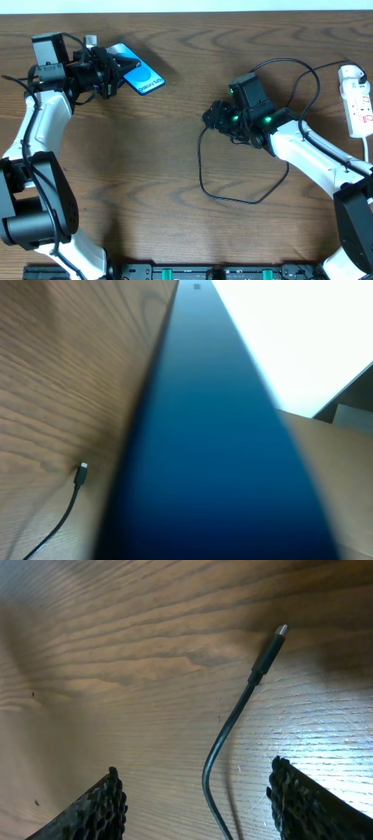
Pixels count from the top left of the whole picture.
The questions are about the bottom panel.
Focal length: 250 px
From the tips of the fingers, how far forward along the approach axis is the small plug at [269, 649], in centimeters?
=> Approx. 6.9 cm
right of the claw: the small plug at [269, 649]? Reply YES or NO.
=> YES
